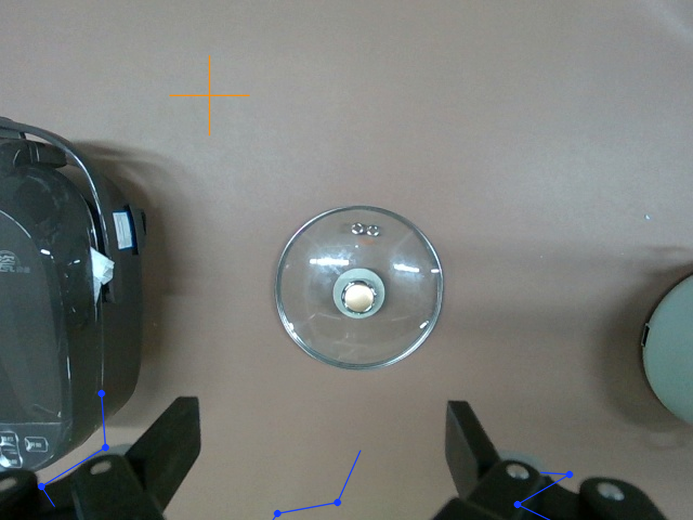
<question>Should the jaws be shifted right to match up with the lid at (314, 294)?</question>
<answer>no</answer>
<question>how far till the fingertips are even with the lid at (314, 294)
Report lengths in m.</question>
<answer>approx. 0.444 meters</answer>
